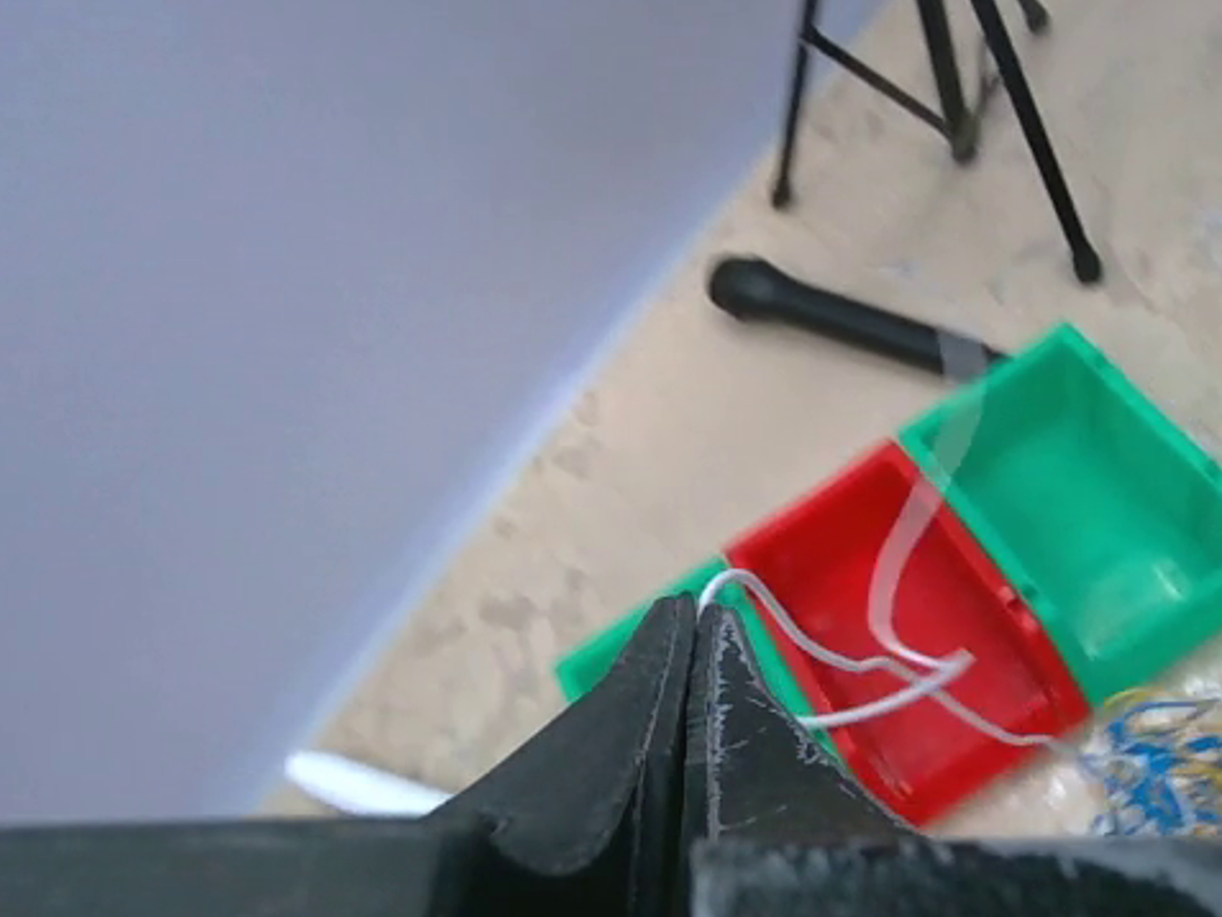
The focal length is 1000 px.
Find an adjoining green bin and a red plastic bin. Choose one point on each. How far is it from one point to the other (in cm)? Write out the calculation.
Adjoining green bin: pixel (1120, 528), depth ≈ 58.7 cm
Red plastic bin: pixel (920, 759), depth ≈ 56.1 cm
Offset in the image plane ≈ 17.7 cm
Depth offset = 58.7 − 56.1 = 2.6 cm
Total distance = √(offset in the image plane² + depth offset²) = √(17.7² + 2.6²) = 17.9 cm
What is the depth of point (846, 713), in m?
0.570
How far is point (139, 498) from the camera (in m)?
0.600
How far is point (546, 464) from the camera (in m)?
0.762
